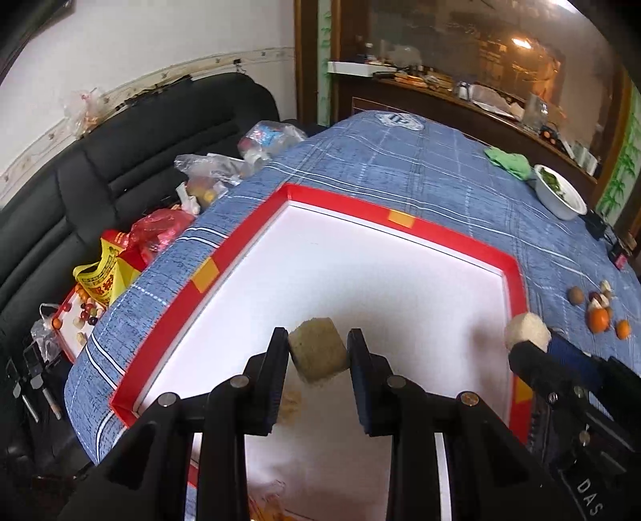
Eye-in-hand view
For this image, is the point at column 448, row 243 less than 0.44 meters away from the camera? yes
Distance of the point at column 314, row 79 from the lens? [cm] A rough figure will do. 101 centimeters
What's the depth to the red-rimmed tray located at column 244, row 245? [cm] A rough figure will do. 21 centimeters
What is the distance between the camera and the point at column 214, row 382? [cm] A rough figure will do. 14 centimeters
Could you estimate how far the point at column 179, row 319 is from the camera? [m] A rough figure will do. 0.15 meters
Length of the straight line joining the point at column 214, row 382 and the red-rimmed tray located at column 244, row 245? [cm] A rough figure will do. 12 centimeters
